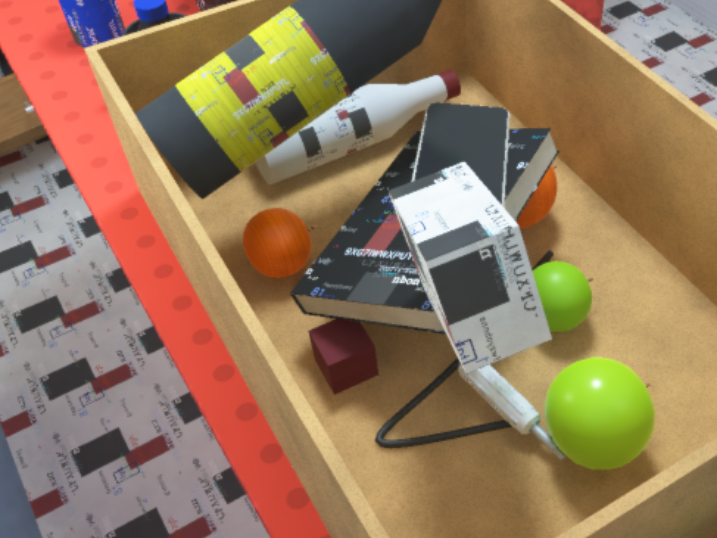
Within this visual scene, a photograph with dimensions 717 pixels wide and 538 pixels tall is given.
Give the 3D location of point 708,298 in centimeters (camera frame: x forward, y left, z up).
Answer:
(75.8, -31.6, -2.7)

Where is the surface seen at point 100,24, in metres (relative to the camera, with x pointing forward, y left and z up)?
(1.085, 0.304, 0.291)

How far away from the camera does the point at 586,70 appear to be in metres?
0.793

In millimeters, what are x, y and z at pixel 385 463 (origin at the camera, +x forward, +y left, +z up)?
(684, -21, -152)

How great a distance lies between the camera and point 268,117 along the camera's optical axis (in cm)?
72.7

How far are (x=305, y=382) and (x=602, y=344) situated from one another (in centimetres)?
25.7

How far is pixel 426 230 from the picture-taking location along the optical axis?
1.768ft

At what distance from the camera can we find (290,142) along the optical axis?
0.878 meters

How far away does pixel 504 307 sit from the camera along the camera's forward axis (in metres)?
0.523

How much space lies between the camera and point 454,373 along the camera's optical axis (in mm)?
734

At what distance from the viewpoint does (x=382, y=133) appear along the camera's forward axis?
36.02 inches

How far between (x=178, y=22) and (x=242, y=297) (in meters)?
0.347

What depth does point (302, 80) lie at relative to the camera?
2.370 ft

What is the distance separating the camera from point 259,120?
0.725 meters
